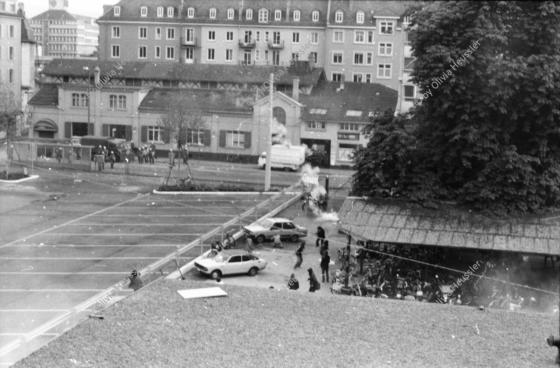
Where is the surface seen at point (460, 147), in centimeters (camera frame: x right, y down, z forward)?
(706, -142, 2792)

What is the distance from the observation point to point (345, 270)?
26.8 m

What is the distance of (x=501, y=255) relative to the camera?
2583 cm

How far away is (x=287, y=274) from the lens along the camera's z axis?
27.9 metres

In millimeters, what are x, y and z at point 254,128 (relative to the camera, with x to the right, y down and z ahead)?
(-2176, -4812, 62125)

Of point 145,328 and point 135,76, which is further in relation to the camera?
point 135,76

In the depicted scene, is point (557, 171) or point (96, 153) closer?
point (557, 171)

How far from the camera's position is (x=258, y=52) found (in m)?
79.6

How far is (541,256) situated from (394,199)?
6301mm

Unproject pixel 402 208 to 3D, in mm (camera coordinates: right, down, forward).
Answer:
(4767, 957, 27844)

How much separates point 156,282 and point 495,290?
37.6 feet

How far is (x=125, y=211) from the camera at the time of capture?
38.5m

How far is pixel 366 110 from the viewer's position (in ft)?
199

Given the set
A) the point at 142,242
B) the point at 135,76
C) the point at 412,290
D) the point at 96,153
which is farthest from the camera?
the point at 135,76

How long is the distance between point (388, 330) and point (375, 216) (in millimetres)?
9789

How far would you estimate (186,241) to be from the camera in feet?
106

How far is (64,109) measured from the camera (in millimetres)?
66688

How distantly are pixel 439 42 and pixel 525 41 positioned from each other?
125 inches

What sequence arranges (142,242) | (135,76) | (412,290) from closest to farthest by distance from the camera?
(412,290), (142,242), (135,76)

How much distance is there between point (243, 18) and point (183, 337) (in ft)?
218

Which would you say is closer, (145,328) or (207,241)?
(145,328)

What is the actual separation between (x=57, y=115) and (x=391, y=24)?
33809 millimetres

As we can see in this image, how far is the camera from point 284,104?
61438 millimetres
